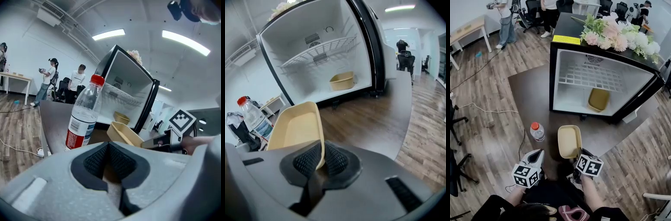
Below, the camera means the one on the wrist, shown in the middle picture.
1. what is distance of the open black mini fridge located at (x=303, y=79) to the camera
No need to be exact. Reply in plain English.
From where the picture was taken, the open black mini fridge located at (x=303, y=79) is about 40 centimetres away.
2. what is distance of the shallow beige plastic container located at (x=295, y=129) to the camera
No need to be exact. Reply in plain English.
From where the picture was taken, the shallow beige plastic container located at (x=295, y=129) is about 15 centimetres away.
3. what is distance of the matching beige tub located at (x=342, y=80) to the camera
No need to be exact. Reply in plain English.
From where the picture was taken, the matching beige tub located at (x=342, y=80) is about 26 centimetres away.
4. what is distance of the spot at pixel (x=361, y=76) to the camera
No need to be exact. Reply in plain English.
From where the picture was taken, the spot at pixel (x=361, y=76) is about 30 centimetres away.
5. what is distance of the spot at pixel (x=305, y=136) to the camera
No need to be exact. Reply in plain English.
From where the picture was taken, the spot at pixel (x=305, y=136) is about 14 centimetres away.
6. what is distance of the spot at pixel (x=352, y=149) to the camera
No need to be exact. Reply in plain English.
From where the picture was taken, the spot at pixel (x=352, y=149) is about 8 centimetres away.
